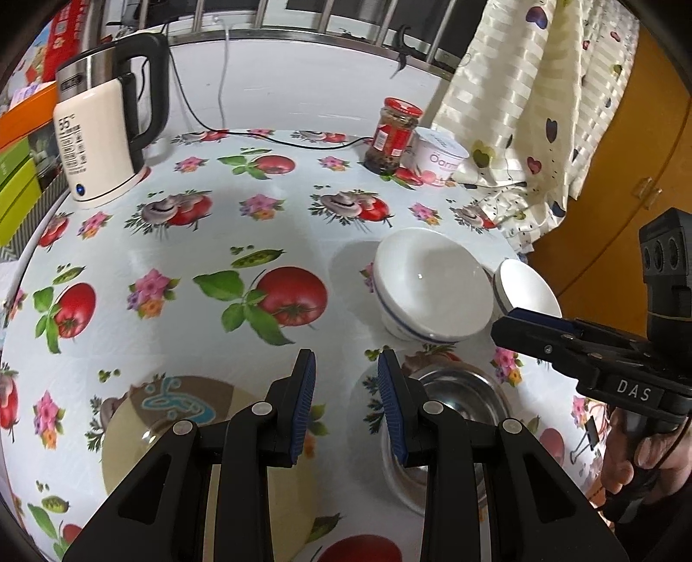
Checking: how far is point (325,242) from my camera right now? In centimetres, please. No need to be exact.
It's about 30 centimetres away.
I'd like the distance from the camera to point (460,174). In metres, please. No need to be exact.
Looks like 0.59 metres.
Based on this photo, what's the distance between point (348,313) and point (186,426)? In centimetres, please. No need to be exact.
I'd say 19 centimetres.
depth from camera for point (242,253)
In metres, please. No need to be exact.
It's 0.26 metres away.
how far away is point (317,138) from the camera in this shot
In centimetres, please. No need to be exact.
47 centimetres from the camera.
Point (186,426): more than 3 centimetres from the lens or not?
Yep
